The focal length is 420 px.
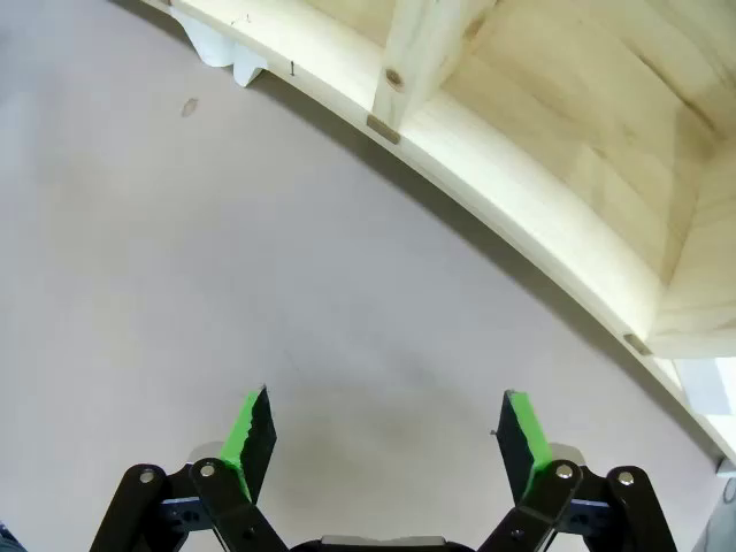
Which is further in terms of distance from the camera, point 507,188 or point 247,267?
point 247,267

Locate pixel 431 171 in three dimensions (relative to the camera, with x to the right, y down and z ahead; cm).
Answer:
(3.5, -6.3, 22.0)

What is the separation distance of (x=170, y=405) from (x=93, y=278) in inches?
3.99

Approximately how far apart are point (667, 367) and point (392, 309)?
0.189 m

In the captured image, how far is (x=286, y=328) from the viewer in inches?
9.85

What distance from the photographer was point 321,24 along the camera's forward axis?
8.17 inches

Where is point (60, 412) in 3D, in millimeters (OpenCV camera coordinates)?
(-213, 87, 222)

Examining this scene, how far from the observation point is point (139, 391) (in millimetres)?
233

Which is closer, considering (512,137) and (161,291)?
(512,137)

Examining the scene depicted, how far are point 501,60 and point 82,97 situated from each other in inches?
12.52

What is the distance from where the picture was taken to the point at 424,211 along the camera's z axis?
27.1cm

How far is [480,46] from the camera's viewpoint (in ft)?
0.709

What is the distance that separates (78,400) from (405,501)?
22.8 cm

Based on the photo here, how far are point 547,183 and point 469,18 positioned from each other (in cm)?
9.8

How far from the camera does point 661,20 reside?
182 millimetres

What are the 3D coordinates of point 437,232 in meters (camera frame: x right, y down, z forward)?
(0.045, -0.035, 0.269)

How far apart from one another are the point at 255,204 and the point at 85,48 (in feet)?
0.785

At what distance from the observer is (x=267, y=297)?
0.825 feet

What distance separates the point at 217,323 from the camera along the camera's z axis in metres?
0.246

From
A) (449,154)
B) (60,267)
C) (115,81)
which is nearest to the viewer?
(449,154)

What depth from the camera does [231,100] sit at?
26.9cm

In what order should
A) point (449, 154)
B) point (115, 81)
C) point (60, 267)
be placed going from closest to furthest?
point (449, 154)
point (60, 267)
point (115, 81)

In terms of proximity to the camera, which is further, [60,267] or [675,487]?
[675,487]
